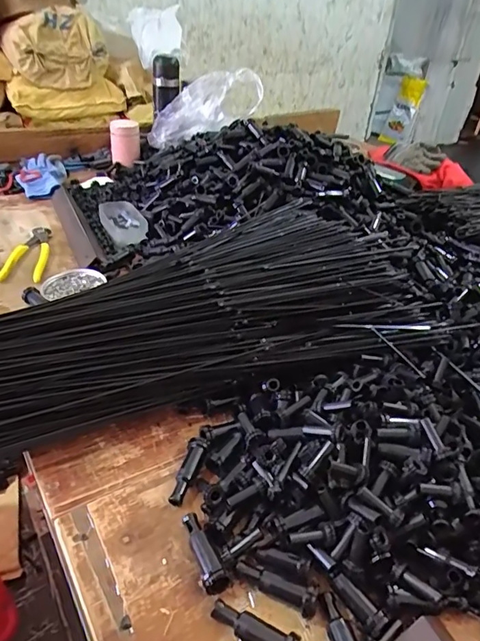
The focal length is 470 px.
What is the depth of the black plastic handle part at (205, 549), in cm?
38.7
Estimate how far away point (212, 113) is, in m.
1.03
